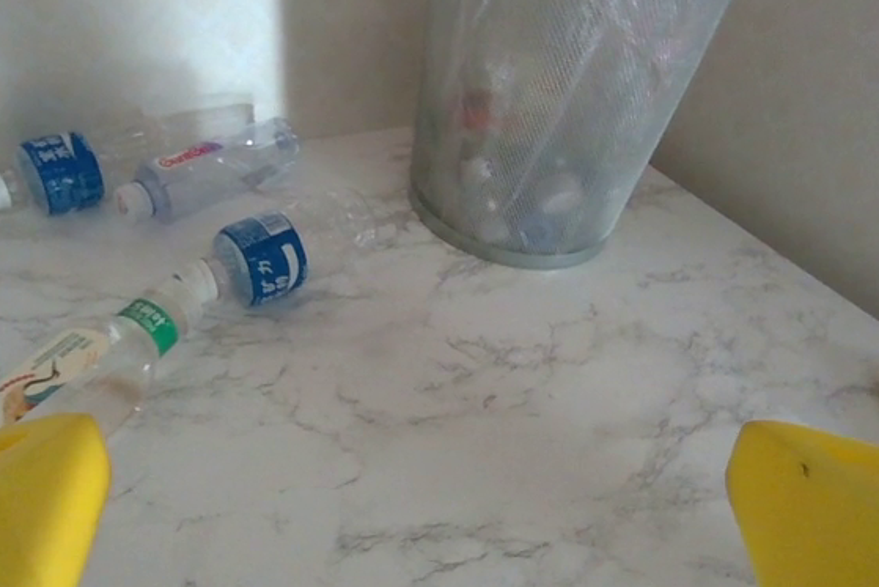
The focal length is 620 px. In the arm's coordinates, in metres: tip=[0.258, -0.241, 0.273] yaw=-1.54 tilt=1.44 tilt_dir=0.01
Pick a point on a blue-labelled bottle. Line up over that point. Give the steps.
Blue-labelled bottle: at (260, 260)
Where the gripper would land: below the picture
Offset right in the picture ≈ -0.084 m
Offset up in the picture ≈ 0.294 m
Picture right, in the arm's axes = (cos(yaw), sin(yaw)) = (cos(-1.54), sin(-1.54)) = (0.031, -1.000)
Picture up, in the arm's axes = (-sin(yaw), cos(yaw)) = (1.000, 0.031)
Move = offset right × picture right + offset up × picture up = -0.084 × (0.031, -1.000) + 0.294 × (1.000, 0.031) = (0.291, 0.093) m
New position = tip + move = (0.258, -0.241) + (0.291, 0.093) = (0.549, -0.148) m
Length of the move = √(0.291² + 0.093²) = 0.305 m
Lined up already (within 0.02 m)? 0.305 ≥ 0.02, so no
